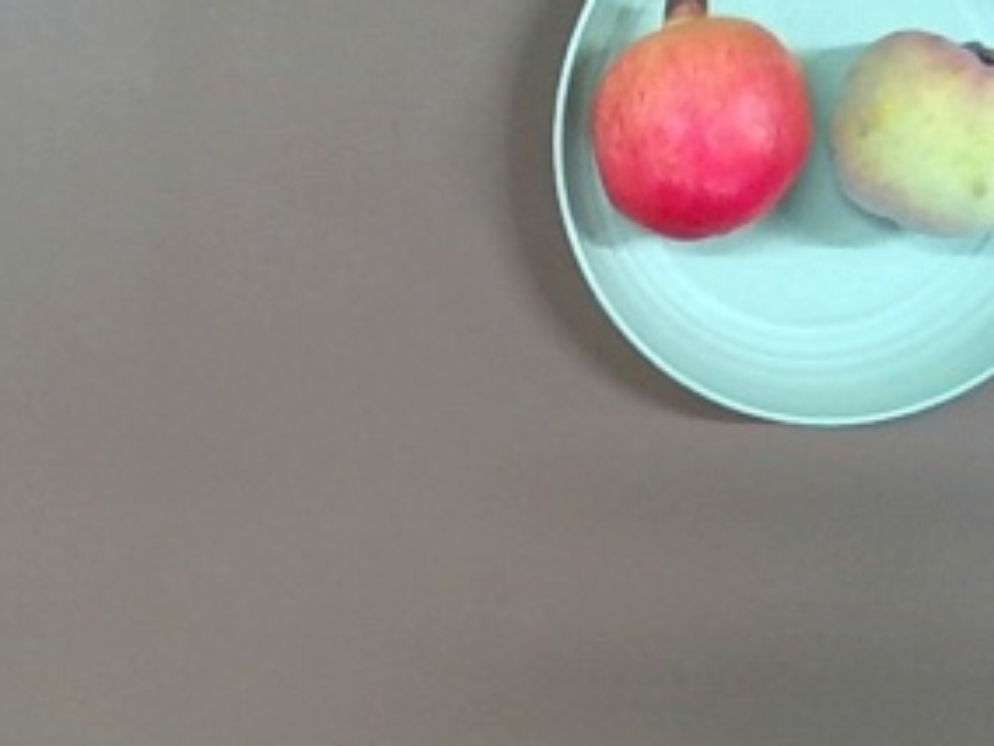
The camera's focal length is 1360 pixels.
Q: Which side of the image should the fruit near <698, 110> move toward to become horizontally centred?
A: Left.
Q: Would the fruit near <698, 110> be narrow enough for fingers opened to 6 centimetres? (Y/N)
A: N.
